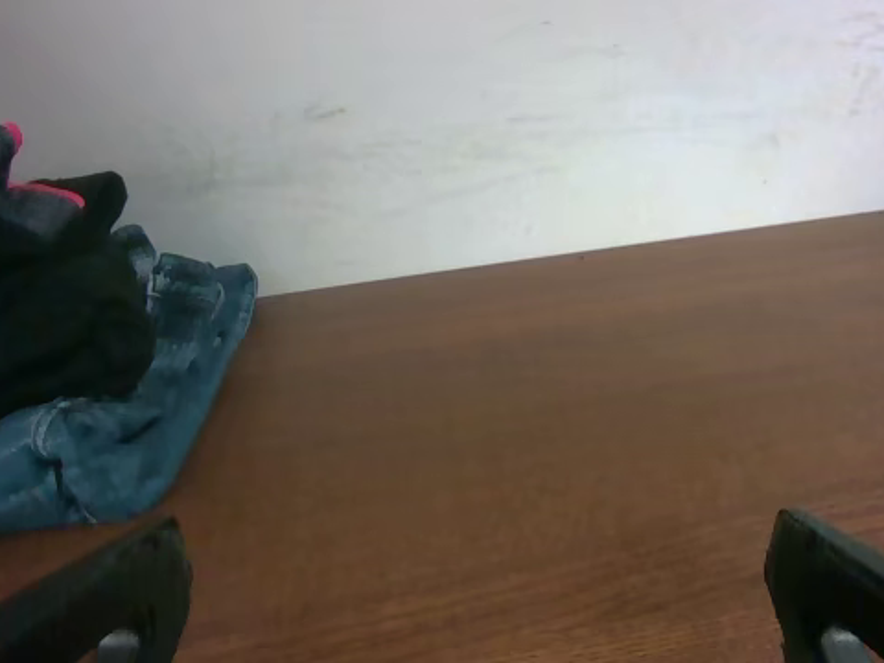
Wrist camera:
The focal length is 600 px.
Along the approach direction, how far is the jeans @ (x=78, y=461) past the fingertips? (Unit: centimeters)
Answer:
The remaining forward travel before the fingers are even with the jeans is 19.6cm.
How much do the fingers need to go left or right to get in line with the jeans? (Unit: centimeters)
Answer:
Measured left/right from the fingertips, the jeans sit 22.7cm to the left.
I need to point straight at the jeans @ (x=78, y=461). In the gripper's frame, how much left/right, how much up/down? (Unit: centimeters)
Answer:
The sideways and vertical offset from the gripper's axis to the jeans @ (x=78, y=461) is 22.7cm to the left and 13.7cm down.
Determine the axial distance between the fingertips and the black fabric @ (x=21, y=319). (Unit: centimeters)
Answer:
Counting only the direction the gripper points, the black fabric @ (x=21, y=319) is ahead of the jaw tips by 24.4cm.
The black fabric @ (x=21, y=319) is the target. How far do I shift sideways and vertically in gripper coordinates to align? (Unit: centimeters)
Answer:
The alignment correction needed for the black fabric @ (x=21, y=319) in the end effector's frame is 27.1cm to the left and 7.2cm down.
